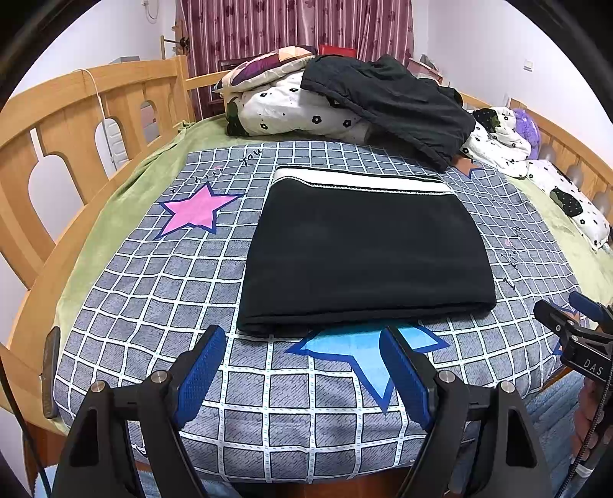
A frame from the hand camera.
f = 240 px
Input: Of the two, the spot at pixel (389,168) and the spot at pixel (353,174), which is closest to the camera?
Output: The spot at pixel (353,174).
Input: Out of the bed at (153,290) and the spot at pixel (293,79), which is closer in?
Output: The bed at (153,290).
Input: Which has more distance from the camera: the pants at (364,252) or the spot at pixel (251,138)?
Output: The spot at pixel (251,138).
